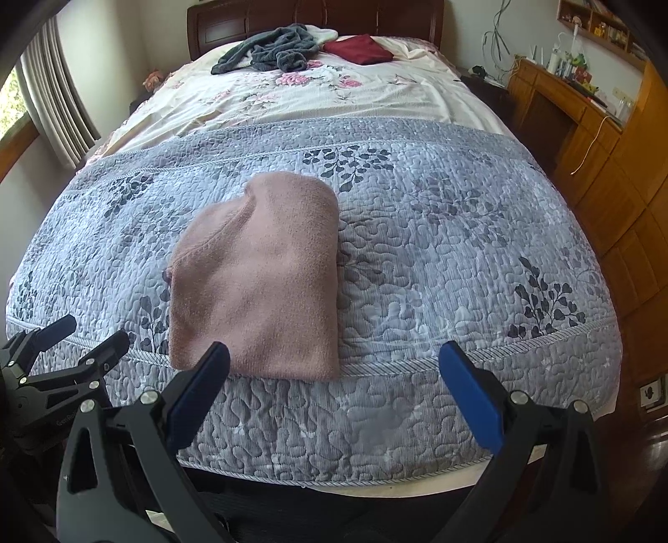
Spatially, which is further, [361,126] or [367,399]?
[361,126]

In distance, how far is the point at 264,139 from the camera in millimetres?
608

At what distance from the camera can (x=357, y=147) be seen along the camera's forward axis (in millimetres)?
534

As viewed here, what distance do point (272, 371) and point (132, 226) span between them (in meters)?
0.465

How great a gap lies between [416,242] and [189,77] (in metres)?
1.562

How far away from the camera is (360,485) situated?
9.29 inches

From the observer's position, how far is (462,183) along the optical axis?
0.451 meters

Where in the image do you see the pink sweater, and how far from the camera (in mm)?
[259, 276], 290 mm

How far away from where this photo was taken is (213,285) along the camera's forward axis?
0.969 feet

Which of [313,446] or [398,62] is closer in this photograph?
[313,446]

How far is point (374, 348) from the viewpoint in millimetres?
305

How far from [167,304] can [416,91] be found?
100.4cm

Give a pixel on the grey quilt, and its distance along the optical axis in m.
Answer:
(438, 251), 0.377 m

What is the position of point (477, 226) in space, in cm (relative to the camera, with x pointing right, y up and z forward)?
(24.9, 8.3, 39.3)

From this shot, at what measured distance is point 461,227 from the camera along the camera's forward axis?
392 mm

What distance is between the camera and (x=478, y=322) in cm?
30.7

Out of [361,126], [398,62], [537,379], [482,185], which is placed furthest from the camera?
[398,62]

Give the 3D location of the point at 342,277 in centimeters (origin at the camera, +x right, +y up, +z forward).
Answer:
(1.1, -0.5, 35.4)

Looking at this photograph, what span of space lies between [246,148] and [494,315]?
66.8cm
